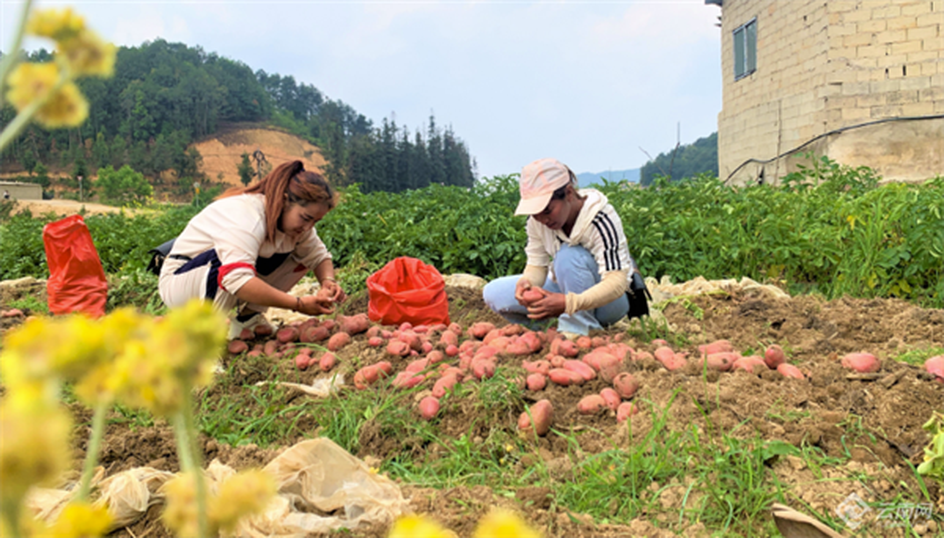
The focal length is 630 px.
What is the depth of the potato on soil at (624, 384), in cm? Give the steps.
Edge pixels: (626, 372), (626, 399)
Physical span ≈ 9.1 cm
Span in pixels = 399 - 372 = 27 px
Depth = focal length * physical span / span in pixels = 630 * 9.1 / 27 = 212.3 cm
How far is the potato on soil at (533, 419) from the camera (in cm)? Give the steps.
Edge pixels: (517, 418), (553, 418)
Physical span ≈ 11.2 cm
Span in pixels = 553 - 517 = 36 px
Depth = focal length * physical span / span in pixels = 630 * 11.2 / 36 = 196.0 cm
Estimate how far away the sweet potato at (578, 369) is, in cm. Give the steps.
Edge pixels: (565, 360), (595, 377)
Physical span ≈ 12.8 cm
Span in pixels = sqrt((595 - 565)^2 + (377 - 360)^2) = 34 px
Depth = focal length * physical span / span in pixels = 630 * 12.8 / 34 = 237.2 cm
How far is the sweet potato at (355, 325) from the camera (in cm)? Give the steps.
Edge pixels: (339, 326), (370, 322)
Physical span ≈ 15.2 cm
Span in pixels = sqrt((370 - 339)^2 + (326 - 322)^2) = 31 px
Depth = focal length * physical span / span in pixels = 630 * 15.2 / 31 = 308.9 cm
